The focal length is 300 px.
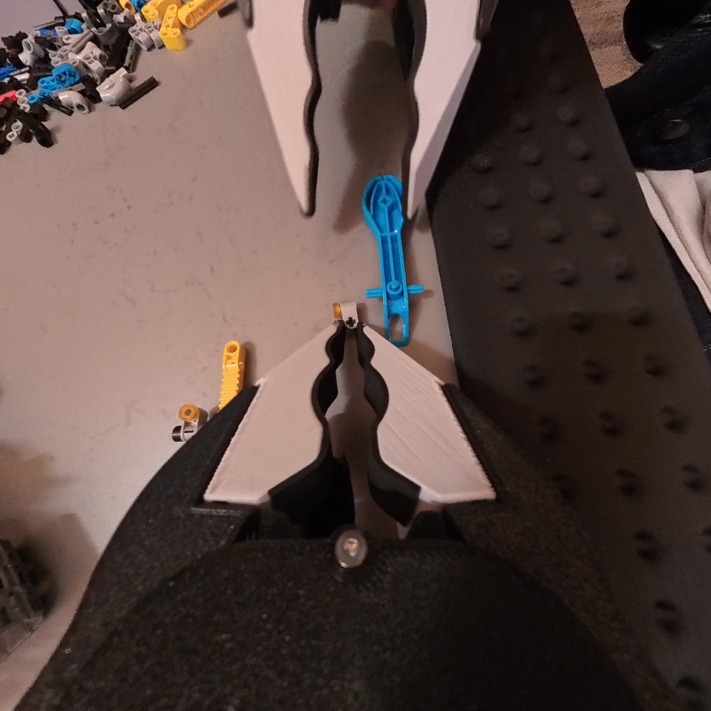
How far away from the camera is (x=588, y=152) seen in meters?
0.147

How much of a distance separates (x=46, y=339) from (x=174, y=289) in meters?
0.078

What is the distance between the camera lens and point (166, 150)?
7.67 inches

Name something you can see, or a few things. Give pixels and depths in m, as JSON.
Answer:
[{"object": "small grey-yellow pin assembly", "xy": [187, 421], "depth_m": 0.137}]

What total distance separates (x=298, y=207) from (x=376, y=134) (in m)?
0.068

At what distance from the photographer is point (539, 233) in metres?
0.139

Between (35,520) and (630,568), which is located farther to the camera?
(35,520)

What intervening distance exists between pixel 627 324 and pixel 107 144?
1.042 feet

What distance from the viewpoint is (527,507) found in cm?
6.2

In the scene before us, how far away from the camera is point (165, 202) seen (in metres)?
0.185

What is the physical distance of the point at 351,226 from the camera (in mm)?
171

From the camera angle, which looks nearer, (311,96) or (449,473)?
(449,473)

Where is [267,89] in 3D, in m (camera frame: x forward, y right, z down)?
(0.117, -0.035, -0.104)

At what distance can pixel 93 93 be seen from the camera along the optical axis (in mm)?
204

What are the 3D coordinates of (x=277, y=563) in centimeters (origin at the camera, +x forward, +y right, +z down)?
(5.0, -1.3, 3.5)

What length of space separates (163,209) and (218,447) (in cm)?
17.9

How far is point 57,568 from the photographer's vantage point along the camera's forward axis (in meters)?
0.140

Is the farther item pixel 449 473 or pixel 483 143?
pixel 483 143
